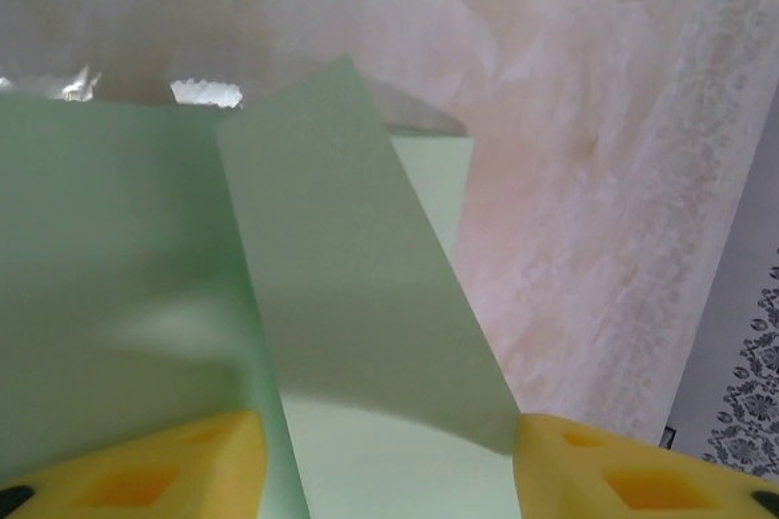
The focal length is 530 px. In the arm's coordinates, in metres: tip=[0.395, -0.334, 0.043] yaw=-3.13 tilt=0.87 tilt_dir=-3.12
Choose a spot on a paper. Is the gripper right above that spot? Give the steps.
Paper: pixel (378, 346)
Where the gripper would land: (390, 436)
Offset right in the picture ≈ -0.003 m
Offset up in the picture ≈ 0.022 m
Picture right, in the arm's axes = (cos(yaw), sin(yaw)) = (cos(-3.13), sin(-3.13)) = (-1.000, -0.012)
Picture up, in the arm's axes = (-sin(yaw), cos(yaw)) = (0.012, -1.000)
Move = offset right × picture right + offset up × picture up = -0.003 × (-1.000, -0.012) + 0.022 × (0.012, -1.000) = (0.003, -0.022) m
Target = tip + move = (0.395, -0.334) + (0.003, -0.022) = (0.398, -0.356) m
Distance to move = √(0.003² + (-0.022)²) = 0.022 m
Lined up (within 0.02 m)? 0.022 ≥ 0.02, so no
